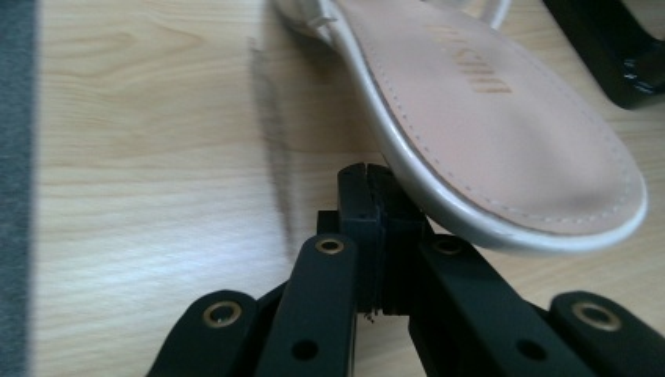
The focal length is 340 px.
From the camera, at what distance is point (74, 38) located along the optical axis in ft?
0.400

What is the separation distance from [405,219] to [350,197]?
0.016 metres

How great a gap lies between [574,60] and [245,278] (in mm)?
201

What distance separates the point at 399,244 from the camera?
0.080m

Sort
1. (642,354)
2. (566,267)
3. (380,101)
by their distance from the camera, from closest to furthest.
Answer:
(642,354), (380,101), (566,267)

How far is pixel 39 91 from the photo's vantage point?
11.1 centimetres

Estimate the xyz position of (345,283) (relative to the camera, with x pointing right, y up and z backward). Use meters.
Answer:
(0.003, -0.018, -0.063)

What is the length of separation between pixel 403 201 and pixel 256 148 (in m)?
0.058

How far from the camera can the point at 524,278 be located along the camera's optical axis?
12.3cm

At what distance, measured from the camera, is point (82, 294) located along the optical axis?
92mm

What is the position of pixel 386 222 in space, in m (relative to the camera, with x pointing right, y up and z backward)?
(0.013, -0.008, -0.080)

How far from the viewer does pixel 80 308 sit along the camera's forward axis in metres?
0.090

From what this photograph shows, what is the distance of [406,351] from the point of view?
10.4 centimetres

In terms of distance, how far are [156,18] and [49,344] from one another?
0.117 m

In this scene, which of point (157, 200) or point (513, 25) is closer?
point (157, 200)

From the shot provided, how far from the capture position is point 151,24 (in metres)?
0.131

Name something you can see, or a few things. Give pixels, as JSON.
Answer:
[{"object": "pale beige slingback sandal", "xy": [502, 118]}]

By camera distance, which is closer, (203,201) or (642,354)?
(642,354)
